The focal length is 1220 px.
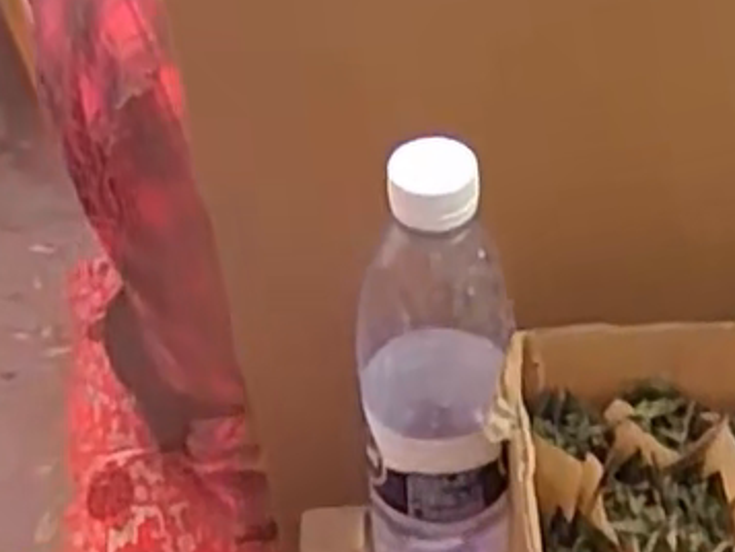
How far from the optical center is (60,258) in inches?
83.84

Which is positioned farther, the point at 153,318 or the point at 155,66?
the point at 153,318

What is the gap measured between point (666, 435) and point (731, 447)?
0.03 meters

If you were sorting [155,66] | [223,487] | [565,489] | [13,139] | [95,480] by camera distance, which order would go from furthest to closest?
[13,139] > [95,480] > [223,487] > [155,66] > [565,489]

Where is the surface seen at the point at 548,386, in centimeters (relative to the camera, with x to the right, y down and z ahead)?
(7.2, 4.4, 48.7)

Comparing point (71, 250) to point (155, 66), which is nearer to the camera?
point (155, 66)

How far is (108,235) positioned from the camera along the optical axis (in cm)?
93.7

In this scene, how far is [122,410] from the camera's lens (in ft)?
4.10

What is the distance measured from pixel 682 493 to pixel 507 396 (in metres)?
0.08

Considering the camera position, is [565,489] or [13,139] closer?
[565,489]

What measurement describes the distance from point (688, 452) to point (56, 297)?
5.799 feet

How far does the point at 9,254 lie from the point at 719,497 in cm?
184.8

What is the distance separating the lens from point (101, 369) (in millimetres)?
1277

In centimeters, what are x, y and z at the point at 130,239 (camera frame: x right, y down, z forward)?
(-16.8, -2.6, 86.2)

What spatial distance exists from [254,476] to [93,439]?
0.28m

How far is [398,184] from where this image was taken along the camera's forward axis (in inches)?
16.93

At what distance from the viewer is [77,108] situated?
2.660ft

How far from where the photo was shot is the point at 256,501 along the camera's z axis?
1.03 meters

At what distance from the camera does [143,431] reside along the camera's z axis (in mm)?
1234

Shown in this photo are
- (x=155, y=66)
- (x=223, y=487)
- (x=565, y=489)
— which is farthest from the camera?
(x=223, y=487)

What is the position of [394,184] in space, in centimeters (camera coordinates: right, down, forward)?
(0.9, -3.2, 43.0)

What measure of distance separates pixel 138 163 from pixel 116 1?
0.11 metres

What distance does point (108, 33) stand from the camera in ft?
2.48
